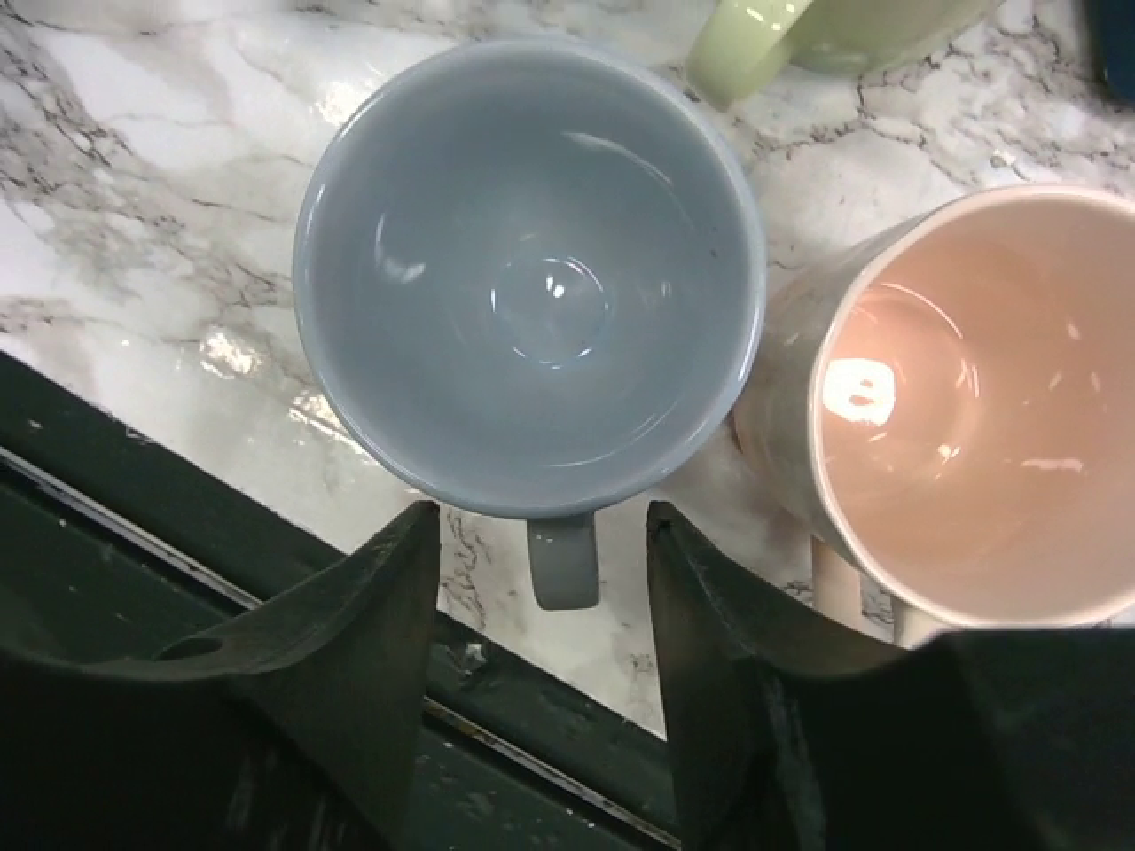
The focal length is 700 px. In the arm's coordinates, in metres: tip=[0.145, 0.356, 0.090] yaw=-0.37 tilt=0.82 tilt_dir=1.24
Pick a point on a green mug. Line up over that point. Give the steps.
Green mug: at (834, 36)
Going straight down, the gripper lands at: (543, 521)
Offset right in the picture ≈ 0.075 m
Offset up in the picture ≈ 0.120 m
Picture right, in the arm's axes = (cos(yaw), sin(yaw)) = (cos(-0.37), sin(-0.37)) = (0.932, -0.362)
Picture up, in the arm's axes = (-sin(yaw), cos(yaw)) = (0.362, 0.932)
Move = offset right × picture right + offset up × picture up = 0.075 × (0.932, -0.362) + 0.120 × (0.362, 0.932) = (0.113, 0.085) m
New position = tip + move = (0.145, 0.356) + (0.113, 0.085) = (0.258, 0.441) m
Length of the move = √(0.113² + 0.085²) = 0.141 m
Lined up to begin with (within 0.02 m)? 0.141 ≥ 0.02, so no
